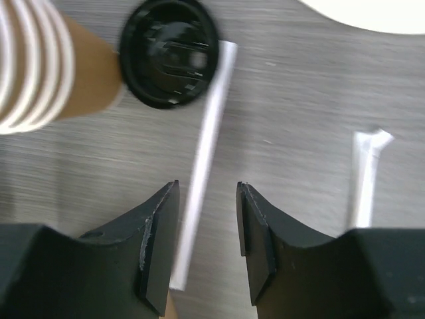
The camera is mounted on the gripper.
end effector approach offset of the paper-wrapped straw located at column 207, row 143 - 8.0 centimeters
